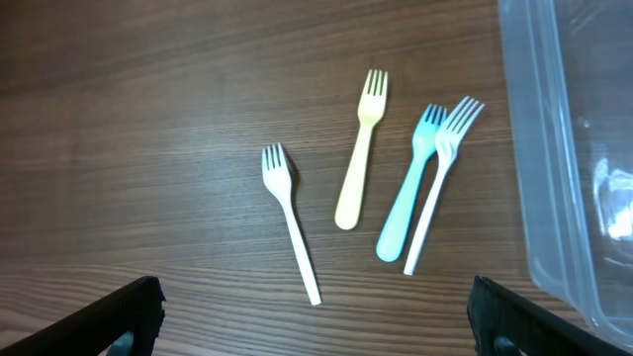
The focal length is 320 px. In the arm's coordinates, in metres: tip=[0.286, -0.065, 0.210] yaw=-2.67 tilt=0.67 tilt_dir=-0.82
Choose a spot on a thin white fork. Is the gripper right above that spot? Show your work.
Thin white fork: at (456, 125)
Going straight down, the gripper lands at: (365, 254)
Gap right in the image ≈ 0.088 m
Gap up in the image ≈ 0.121 m
Image right, in the arm's axes = (cos(yaw), sin(yaw)) = (cos(-2.67), sin(-2.67)) = (-0.891, -0.454)
Image up, in the arm's axes = (-sin(yaw), cos(yaw)) = (0.454, -0.891)
Move = gap right * image right + gap up * image up = 0.088 * (-0.891, -0.454) + 0.121 * (0.454, -0.891) = (-0.023, -0.148) m
Goal = tip + move = (0.286, -0.065) + (-0.023, -0.148) = (0.263, -0.213) m
Distance to move = sqrt((-0.023)^2 + (-0.148)^2) = 0.150 m
Lined up (within 0.02 m)? 0.150 >= 0.02, so no
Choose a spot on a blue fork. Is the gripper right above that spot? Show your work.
Blue fork: at (392, 238)
Going straight down, the gripper lands at: (365, 254)
Gap right in the image ≈ 0.026 m
Gap up in the image ≈ 0.015 m
Image right, in the arm's axes = (cos(yaw), sin(yaw)) = (cos(-2.67), sin(-2.67)) = (-0.891, -0.454)
Image up, in the arm's axes = (-sin(yaw), cos(yaw)) = (0.454, -0.891)
Move = gap right * image right + gap up * image up = 0.026 * (-0.891, -0.454) + 0.015 * (0.454, -0.891) = (-0.016, -0.025) m
Goal = tip + move = (0.286, -0.065) + (-0.016, -0.025) = (0.270, -0.090) m
Distance to move = sqrt((-0.016)^2 + (-0.025)^2) = 0.030 m
Lined up (within 0.02 m)? 0.030 >= 0.02, so no
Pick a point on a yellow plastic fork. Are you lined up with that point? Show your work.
Yellow plastic fork: at (374, 90)
Going straight down, the gripper lands at: (365, 254)
Gap right in the image ≈ 0.013 m
Gap up in the image ≈ 0.164 m
Image right, in the arm's axes = (cos(yaw), sin(yaw)) = (cos(-2.67), sin(-2.67)) = (-0.891, -0.454)
Image up, in the arm's axes = (-sin(yaw), cos(yaw)) = (0.454, -0.891)
Move = gap right * image right + gap up * image up = 0.013 * (-0.891, -0.454) + 0.164 * (0.454, -0.891) = (0.063, -0.152) m
Goal = tip + move = (0.286, -0.065) + (0.063, -0.152) = (0.349, -0.217) m
Distance to move = sqrt(0.063^2 + (-0.152)^2) = 0.165 m
Lined up (within 0.02 m)? 0.165 >= 0.02, so no
